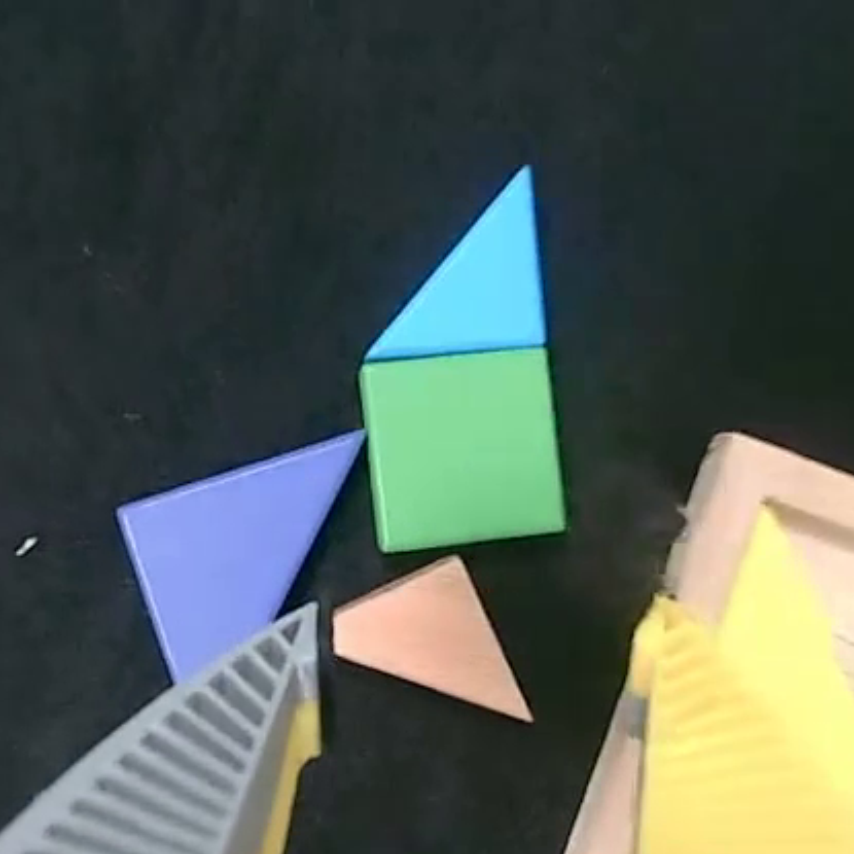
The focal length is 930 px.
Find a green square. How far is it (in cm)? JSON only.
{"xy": [459, 427], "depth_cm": 16.5}
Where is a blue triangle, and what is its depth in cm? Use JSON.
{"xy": [219, 546], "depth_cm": 16.3}
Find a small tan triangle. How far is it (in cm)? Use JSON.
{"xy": [418, 628], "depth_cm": 16.5}
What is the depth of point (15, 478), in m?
0.167
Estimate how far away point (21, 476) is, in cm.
16.7
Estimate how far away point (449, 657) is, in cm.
16.6
